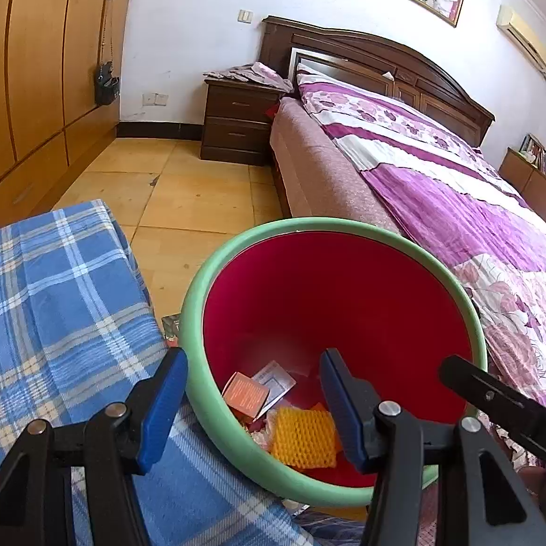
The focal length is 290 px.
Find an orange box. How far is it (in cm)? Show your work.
Location: (243, 393)
Opposite edges: (225, 385), (263, 405)
Apparent span = sqrt((263 - 225)^2 + (405 - 385)^2) = 43 px
Real span: about 5.1 cm
Depth = focal length * real span / apparent span = 290 * 5.1 / 43 = 34.4 cm
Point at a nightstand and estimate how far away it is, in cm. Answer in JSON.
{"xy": [235, 123], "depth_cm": 150.7}
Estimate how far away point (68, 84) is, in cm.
87.1
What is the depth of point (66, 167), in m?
1.114
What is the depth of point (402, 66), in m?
1.446
